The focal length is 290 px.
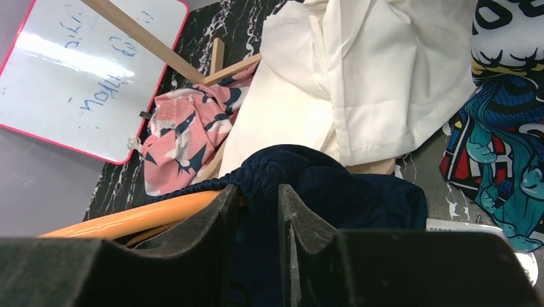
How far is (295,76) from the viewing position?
39.5cm

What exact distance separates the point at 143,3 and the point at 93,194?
0.475 metres

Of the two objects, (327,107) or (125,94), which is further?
(125,94)

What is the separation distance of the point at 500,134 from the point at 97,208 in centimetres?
77.0

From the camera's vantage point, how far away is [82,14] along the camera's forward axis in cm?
64.7

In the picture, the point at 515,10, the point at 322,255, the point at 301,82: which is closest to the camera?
the point at 322,255

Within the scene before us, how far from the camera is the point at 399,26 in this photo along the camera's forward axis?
1.090 feet

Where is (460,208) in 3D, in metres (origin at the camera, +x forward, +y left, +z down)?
(0.312, -0.203, 0.059)

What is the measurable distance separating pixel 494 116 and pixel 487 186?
0.092 metres

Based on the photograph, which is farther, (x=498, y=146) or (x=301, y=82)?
(x=301, y=82)

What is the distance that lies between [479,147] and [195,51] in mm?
624

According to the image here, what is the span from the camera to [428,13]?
362 mm

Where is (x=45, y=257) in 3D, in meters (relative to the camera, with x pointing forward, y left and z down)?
(0.032, 0.025, 0.012)

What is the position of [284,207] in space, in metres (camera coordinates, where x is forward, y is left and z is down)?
(0.107, -0.005, 0.020)

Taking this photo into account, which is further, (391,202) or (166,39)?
(166,39)

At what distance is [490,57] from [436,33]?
0.591 feet

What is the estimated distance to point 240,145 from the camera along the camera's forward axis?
0.428m

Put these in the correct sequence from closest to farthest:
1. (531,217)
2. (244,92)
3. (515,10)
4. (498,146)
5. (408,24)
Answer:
(515,10), (531,217), (498,146), (408,24), (244,92)

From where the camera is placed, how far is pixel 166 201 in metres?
0.149

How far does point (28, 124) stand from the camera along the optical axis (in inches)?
24.05

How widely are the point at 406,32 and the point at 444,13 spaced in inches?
2.78

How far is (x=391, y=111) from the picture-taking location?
0.339 metres

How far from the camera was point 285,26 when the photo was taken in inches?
18.70
